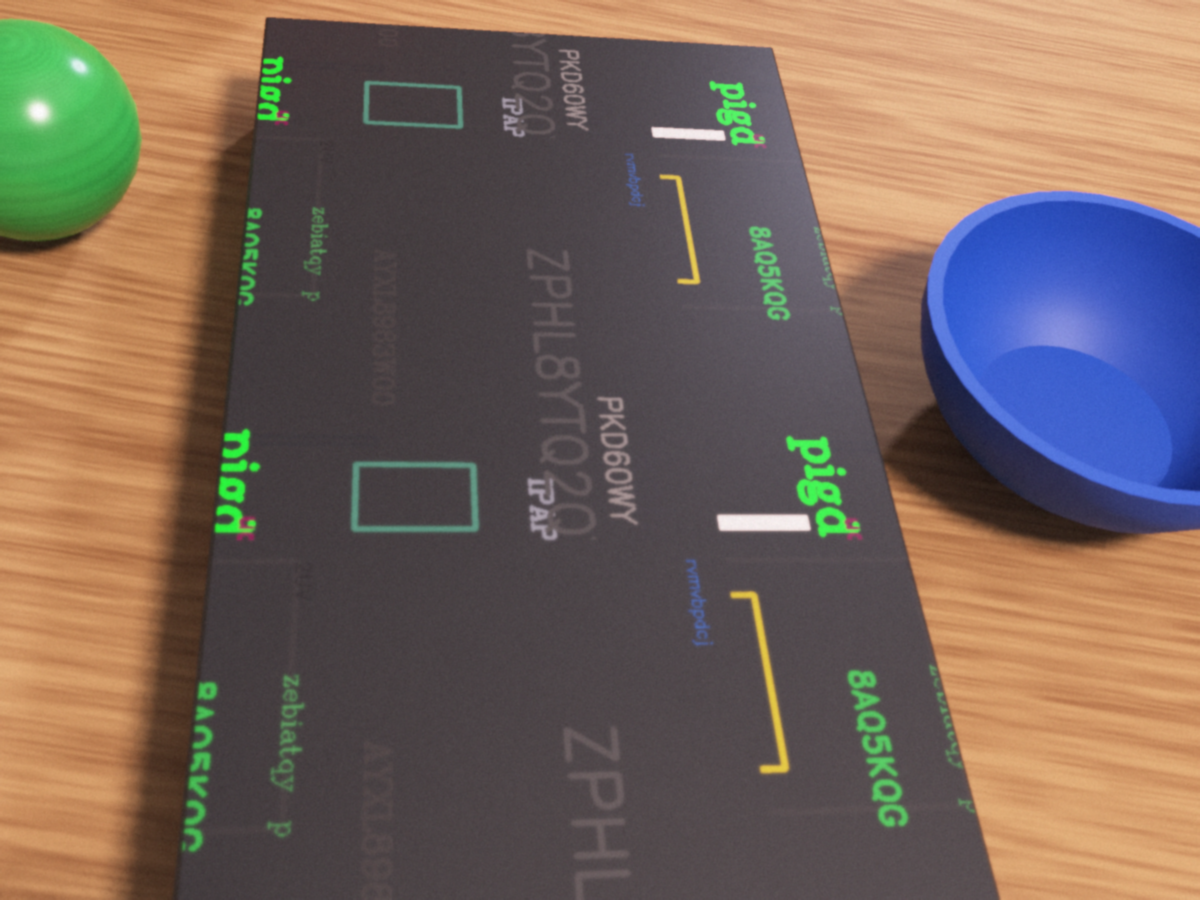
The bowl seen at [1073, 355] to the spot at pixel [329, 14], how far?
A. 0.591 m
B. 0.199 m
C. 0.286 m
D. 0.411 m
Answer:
B
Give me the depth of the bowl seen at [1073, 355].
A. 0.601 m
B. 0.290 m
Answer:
B
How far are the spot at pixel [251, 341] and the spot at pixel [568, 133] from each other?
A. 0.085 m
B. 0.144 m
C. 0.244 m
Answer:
A
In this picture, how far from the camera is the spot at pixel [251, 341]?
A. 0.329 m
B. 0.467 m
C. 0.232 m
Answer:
C
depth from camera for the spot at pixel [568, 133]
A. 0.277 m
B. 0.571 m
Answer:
A
